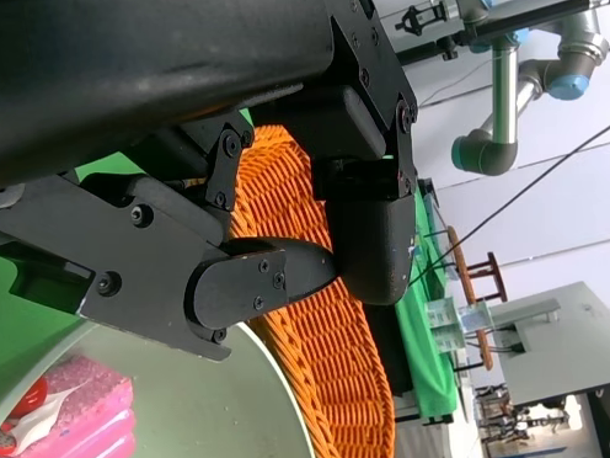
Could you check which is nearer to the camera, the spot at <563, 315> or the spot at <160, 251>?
The spot at <160, 251>.

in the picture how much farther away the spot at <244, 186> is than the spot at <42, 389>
10.2 inches.

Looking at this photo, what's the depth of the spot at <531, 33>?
58.9 inches.

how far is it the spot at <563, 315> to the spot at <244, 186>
51.2 inches.

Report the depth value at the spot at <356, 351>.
18.5 inches.

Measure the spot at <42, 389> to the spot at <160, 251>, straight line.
4.2 inches.

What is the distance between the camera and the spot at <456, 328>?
36.8 inches.

